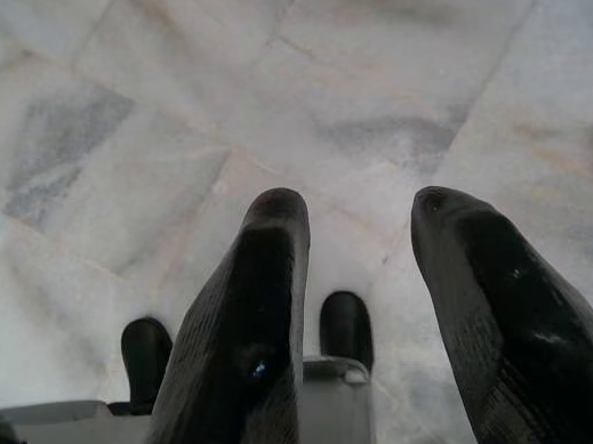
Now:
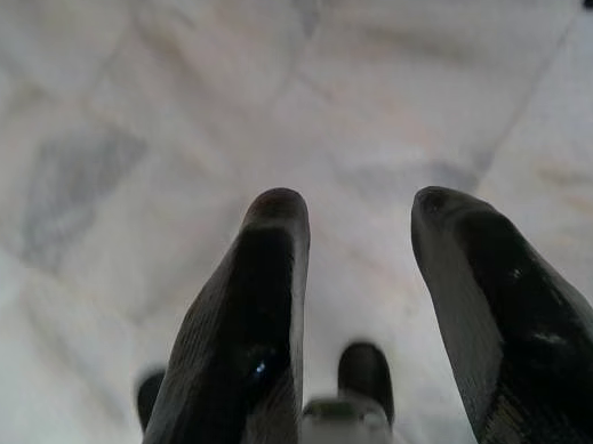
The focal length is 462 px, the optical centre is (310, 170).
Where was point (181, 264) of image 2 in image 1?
[164, 216]
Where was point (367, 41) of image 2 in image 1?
[348, 4]
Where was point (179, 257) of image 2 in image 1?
[163, 209]
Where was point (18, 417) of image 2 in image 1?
[0, 367]
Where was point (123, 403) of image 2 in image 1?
[104, 352]
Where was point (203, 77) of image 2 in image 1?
[190, 38]
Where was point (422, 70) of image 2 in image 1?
[401, 31]
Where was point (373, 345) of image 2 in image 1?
[353, 293]
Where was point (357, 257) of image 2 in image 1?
[336, 208]
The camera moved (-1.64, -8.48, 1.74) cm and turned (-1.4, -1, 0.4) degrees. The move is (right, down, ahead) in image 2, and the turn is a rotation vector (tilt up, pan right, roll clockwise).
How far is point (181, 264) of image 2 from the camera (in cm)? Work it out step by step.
Match in image 1: (164, 216)
Lens distortion: small
With the camera's turn undone = (164, 216) rotated by (1.4, 1, -0.4) degrees = (173, 205)
Parallax in y = 205 − 264 = -59 px
Pixels from centre = 205 − 170 = 35 px
Depth = (focal length × move down − pixels from centre × move ahead) / parallax = (462 × (-8.48) − 35 × 1.74) / (-59) = (-3917.76 − 60.9) / (-59) = -3978.66 / (-59) = 67.4 cm
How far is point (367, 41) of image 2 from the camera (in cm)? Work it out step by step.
Match in image 1: (348, 4)
Lens distortion: small
With the camera's turn undone = (348, 4) rotated by (1.4, 1, -0.4) degrees = (355, -9)
Parallax in y = -9 − 41 = -50 px
Pixels from centre = -9 − 170 = -179 px
Depth = (focal length × move down − pixels from centre × move ahead) / parallax = (462 × (-8.48) − (-179) × 1.74) / (-50) = (-3917.76 − (-311.46)) / (-50) = -3606.3 / (-50) = 72.1 cm
